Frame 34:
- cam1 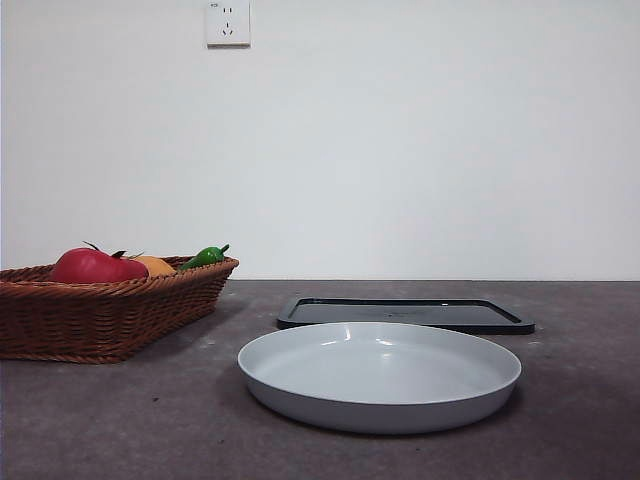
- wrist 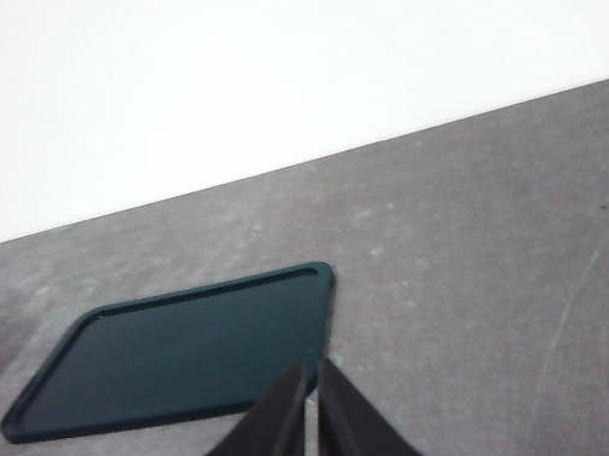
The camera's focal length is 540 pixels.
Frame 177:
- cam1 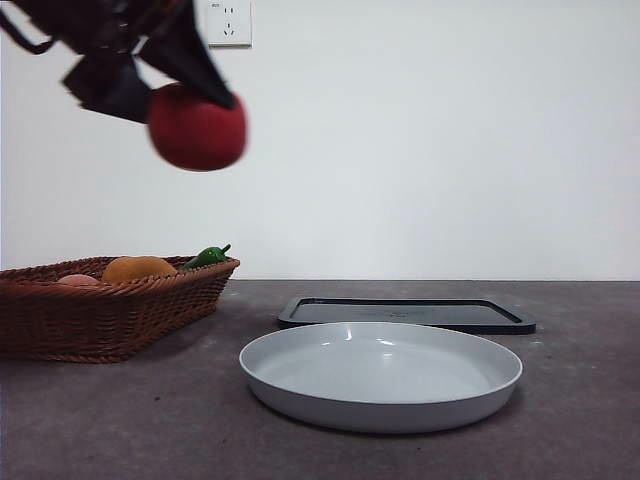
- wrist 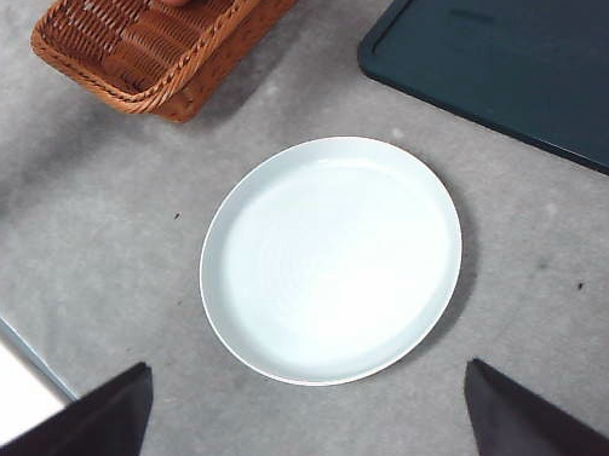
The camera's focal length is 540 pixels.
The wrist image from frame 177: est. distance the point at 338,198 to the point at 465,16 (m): 0.19
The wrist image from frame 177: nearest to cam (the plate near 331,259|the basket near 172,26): plate
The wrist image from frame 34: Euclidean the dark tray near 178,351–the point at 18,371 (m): 0.18
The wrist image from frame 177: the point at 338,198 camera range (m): 0.41
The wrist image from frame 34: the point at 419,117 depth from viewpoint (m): 0.69
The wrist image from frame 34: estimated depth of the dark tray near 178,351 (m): 0.44
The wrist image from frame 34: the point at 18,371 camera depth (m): 0.51
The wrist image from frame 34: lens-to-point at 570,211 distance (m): 0.44
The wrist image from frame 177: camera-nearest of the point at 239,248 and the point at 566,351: point at 566,351
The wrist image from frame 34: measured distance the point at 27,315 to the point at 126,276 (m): 0.12
